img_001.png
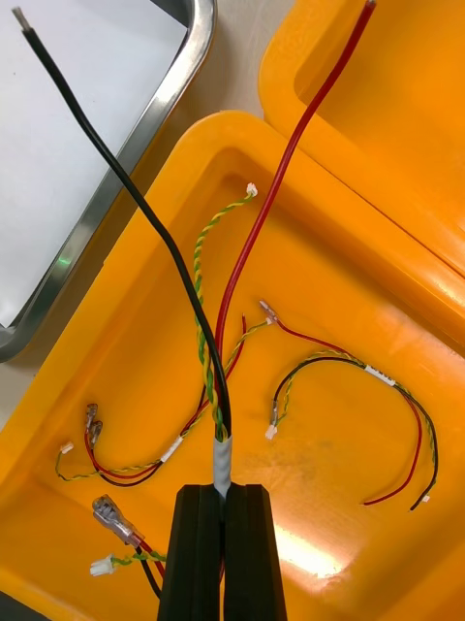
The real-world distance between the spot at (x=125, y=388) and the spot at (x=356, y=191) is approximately 19.6 centimeters.
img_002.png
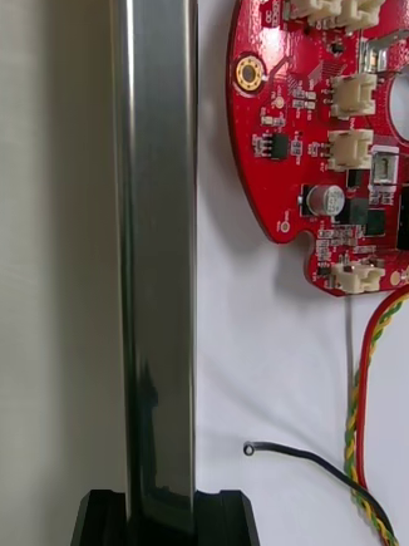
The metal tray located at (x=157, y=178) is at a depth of 7.8 centimeters.
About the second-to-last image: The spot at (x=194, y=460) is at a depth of 28.2 centimeters.
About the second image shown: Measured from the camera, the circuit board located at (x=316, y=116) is 12.5 centimeters away.
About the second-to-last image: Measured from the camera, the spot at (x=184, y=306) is 25.3 centimeters away.
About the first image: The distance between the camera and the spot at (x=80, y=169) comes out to 23.2 centimeters.
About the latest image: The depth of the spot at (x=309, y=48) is 12.1 centimeters.
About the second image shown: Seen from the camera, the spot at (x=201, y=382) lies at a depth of 13.4 centimeters.
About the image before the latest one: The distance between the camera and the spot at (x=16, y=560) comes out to 24.2 centimeters.
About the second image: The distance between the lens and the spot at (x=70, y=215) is 11.1 centimeters.
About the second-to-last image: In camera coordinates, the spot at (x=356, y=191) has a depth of 17.0 centimeters.
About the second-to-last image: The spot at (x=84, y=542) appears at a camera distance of 27.8 centimeters.
